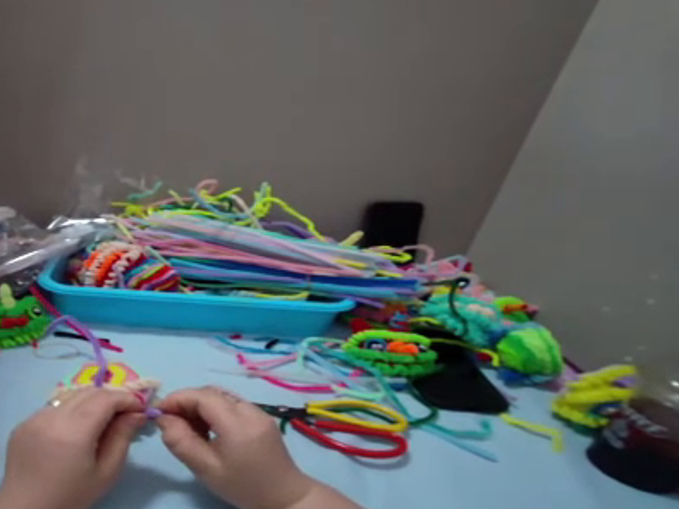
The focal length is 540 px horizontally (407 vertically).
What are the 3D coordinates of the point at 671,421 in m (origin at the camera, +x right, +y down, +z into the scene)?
(0.238, 0.172, 0.510)

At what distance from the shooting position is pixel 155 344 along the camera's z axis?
56.8 centimetres

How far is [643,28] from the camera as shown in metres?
0.720

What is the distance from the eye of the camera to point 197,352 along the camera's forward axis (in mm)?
569

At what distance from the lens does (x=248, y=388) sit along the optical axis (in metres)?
0.534

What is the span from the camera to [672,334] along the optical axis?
2.061 feet

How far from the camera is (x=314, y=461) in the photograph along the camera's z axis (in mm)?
455

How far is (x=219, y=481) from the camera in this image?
1.076ft

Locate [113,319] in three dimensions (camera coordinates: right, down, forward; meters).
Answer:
(-0.252, 0.098, 0.576)

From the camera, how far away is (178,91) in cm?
71.8

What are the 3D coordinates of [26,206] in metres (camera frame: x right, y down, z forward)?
(-0.443, -0.099, 0.701)

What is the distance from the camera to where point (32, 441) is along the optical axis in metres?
0.292
